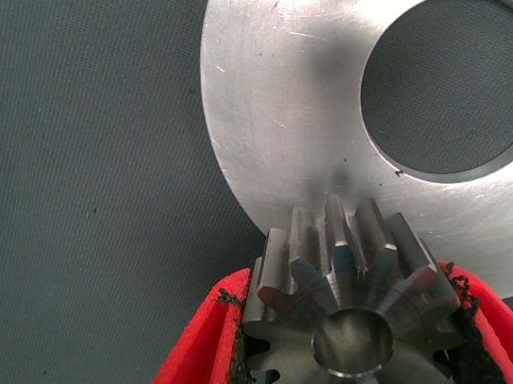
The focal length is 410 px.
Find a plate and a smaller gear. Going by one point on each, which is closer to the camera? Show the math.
Plate: at (283, 132), depth ≈ 11.4 cm
Smaller gear: at (349, 330), depth ≈ 8.2 cm
Compare the depths: 8.2 < 11.4
Closer: smaller gear
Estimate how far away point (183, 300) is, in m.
0.146
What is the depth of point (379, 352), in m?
0.080
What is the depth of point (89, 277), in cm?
14.4
